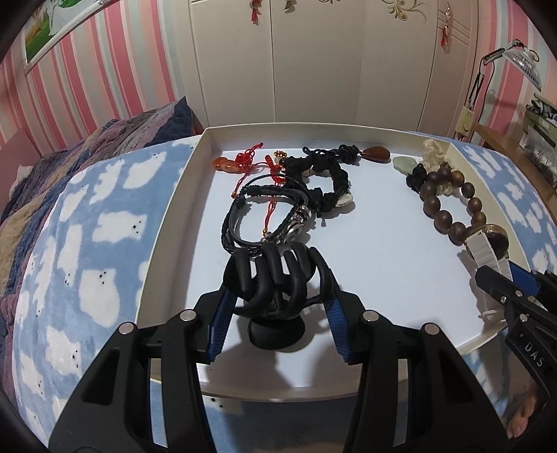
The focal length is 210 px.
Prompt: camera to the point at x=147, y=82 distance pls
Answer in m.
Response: 1.089

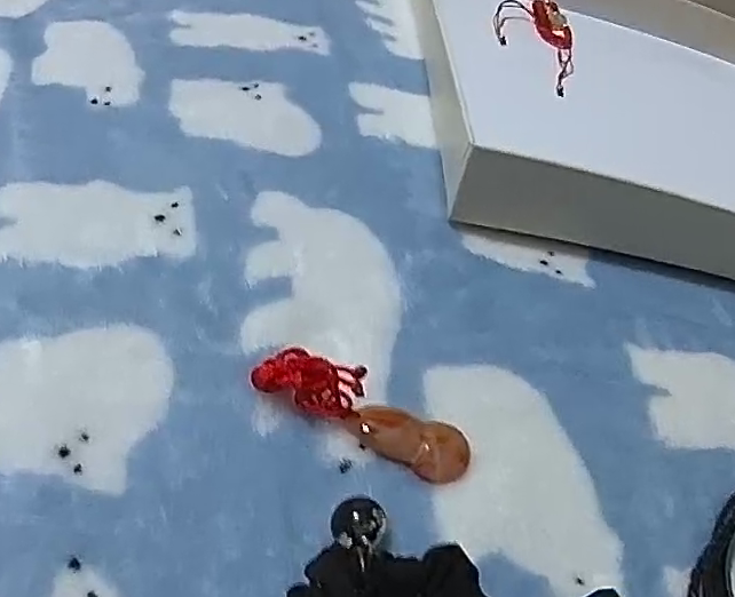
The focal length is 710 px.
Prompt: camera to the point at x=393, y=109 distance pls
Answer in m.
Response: 0.295

